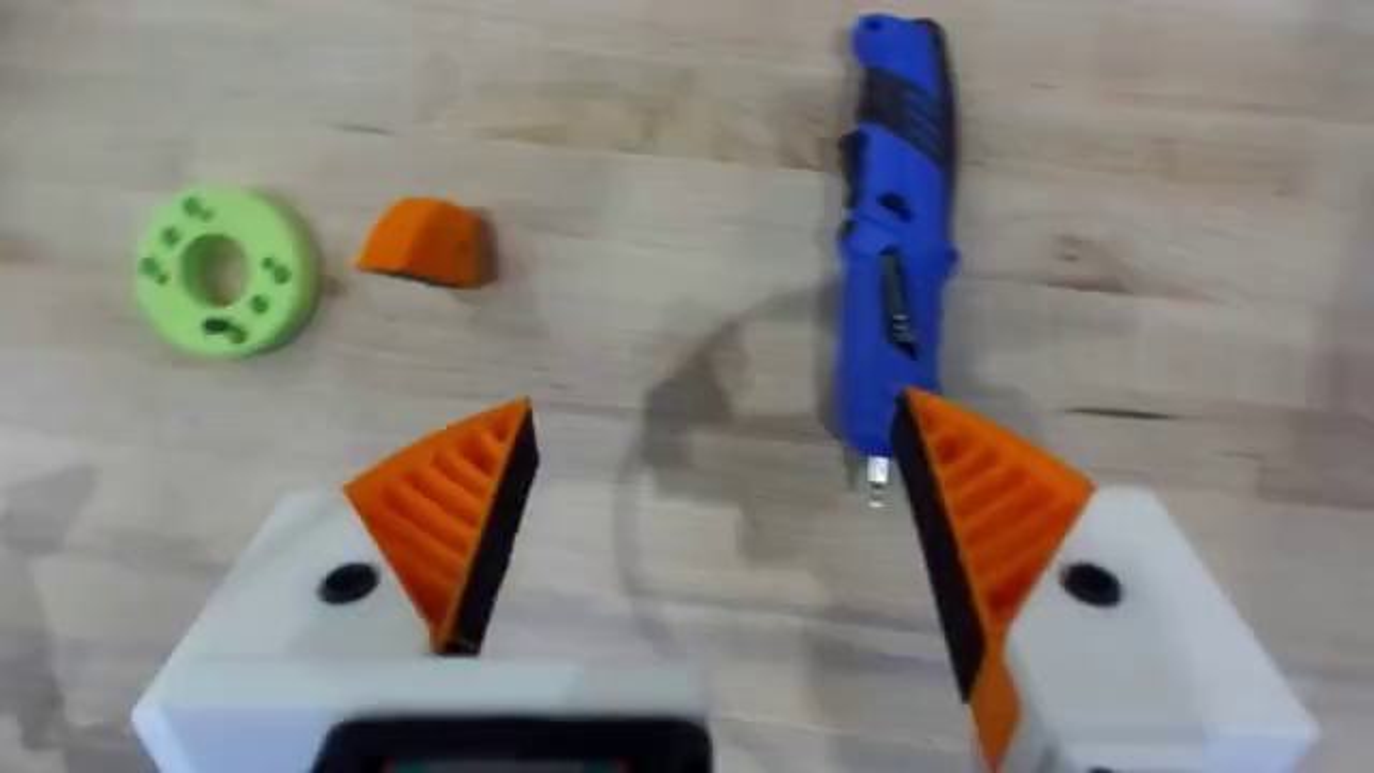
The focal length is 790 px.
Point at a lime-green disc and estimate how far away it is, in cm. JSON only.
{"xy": [237, 329], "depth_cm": 40.2}
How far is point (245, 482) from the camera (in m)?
0.42
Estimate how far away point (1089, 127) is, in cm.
38.8
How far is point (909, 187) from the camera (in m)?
0.35
